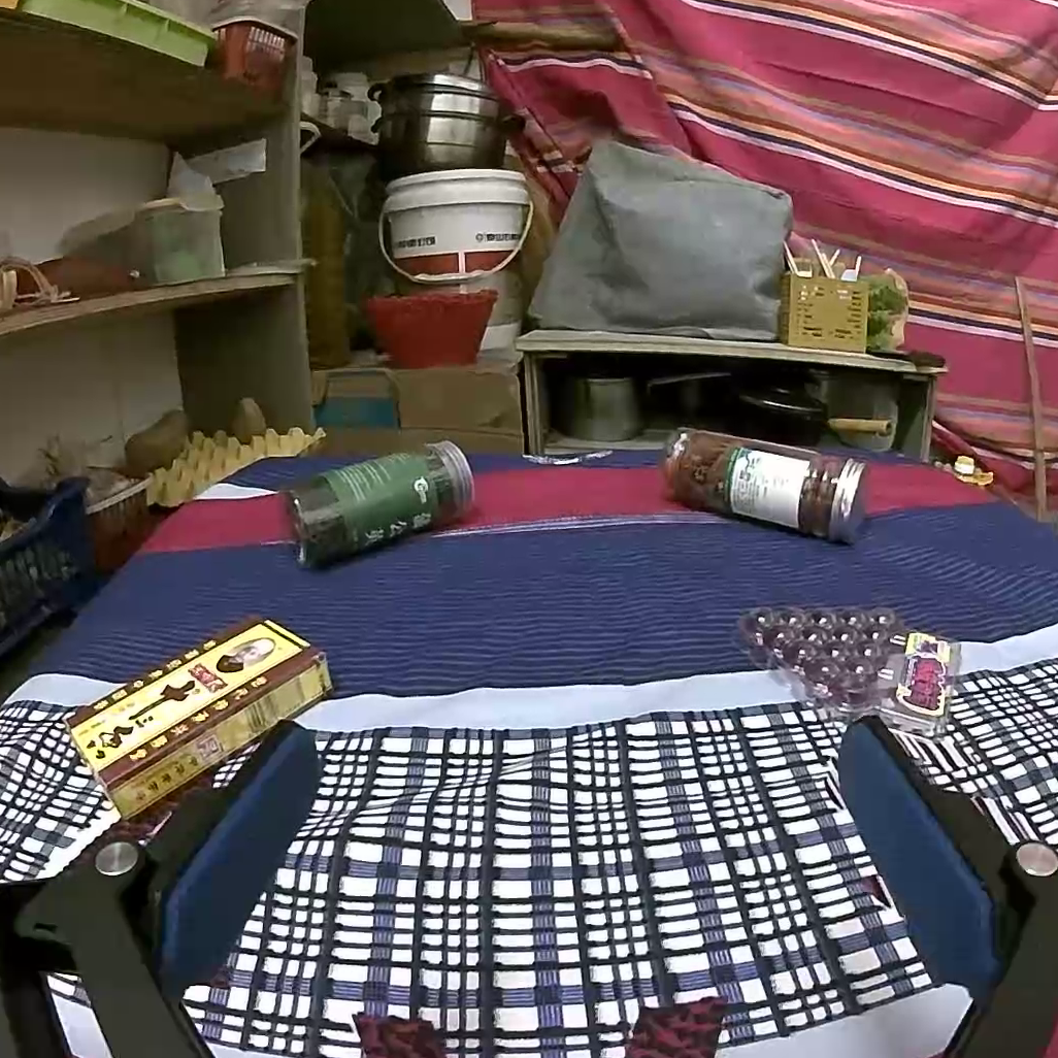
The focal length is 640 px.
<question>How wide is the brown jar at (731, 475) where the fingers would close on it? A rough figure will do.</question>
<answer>Side to side, the width of the brown jar at (731, 475) is about 54mm.</answer>
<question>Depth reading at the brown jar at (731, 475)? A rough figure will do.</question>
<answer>Measured from the camera, the brown jar at (731, 475) is 437mm away.</answer>
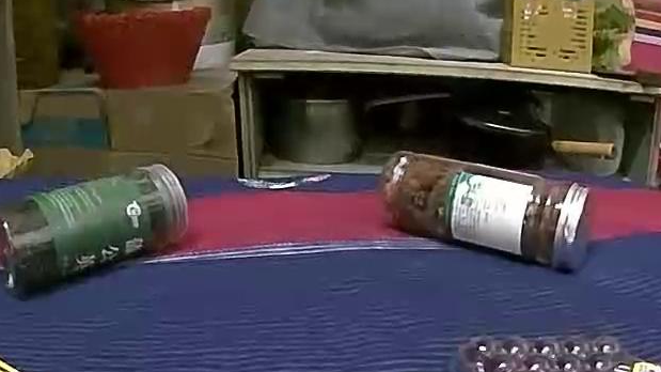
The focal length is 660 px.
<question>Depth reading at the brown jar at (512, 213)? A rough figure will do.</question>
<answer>Measured from the camera, the brown jar at (512, 213) is 416mm away.</answer>
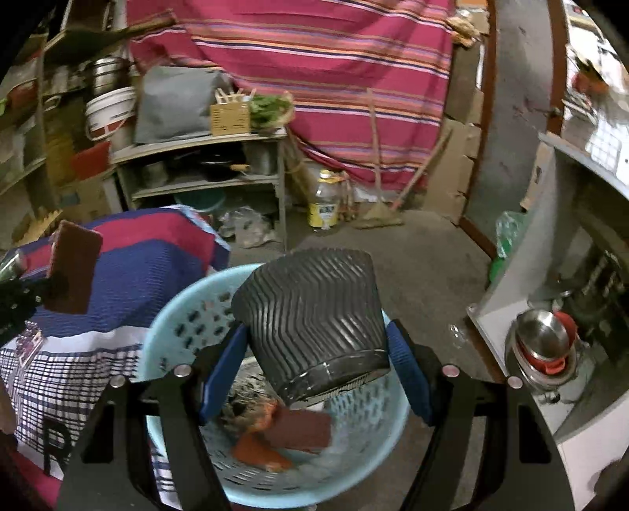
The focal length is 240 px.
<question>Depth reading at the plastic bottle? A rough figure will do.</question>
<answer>Measured from the camera, the plastic bottle is 1191mm away.</answer>
